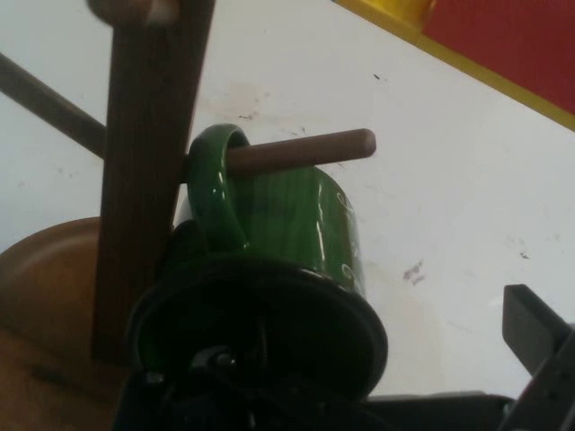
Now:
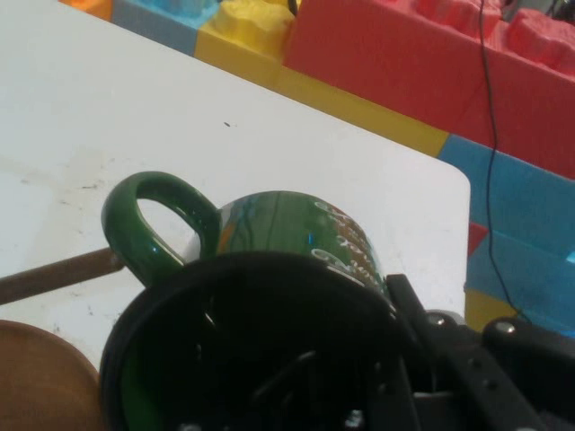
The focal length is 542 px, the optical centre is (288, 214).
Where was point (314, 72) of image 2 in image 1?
[454, 44]
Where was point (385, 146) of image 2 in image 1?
[540, 124]
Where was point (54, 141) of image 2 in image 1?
[214, 69]
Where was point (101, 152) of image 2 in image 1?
[256, 86]
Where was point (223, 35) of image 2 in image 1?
out of view
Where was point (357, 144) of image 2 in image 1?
[510, 116]
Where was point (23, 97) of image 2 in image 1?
hidden
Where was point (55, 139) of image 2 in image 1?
[215, 68]
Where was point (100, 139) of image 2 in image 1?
[256, 74]
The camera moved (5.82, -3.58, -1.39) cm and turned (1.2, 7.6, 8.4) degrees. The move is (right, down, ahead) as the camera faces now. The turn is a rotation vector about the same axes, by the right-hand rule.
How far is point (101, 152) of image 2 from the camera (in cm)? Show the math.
Same point in image 1: (256, 86)
Lens distortion: small
Without the rotation = (256, 86) rotated by (-1.2, -7.6, -8.4) degrees = (165, 107)
Disparity in x = 165 - 101 = 64 px
Pixels from centre = 165 - 288 = -123 px
Depth = (focal length * move right - pixels from centre * move ahead) / disparity = (542 * 5.82 - (-123) * (-1.39)) / 64 = (3154.44 - 170.97) / 64 = 2983.47 / 64 = 46.6 cm
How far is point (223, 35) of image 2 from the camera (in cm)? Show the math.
Same point in image 1: out of view, so can't triangulate
Estimated depth ~ 87.0 cm
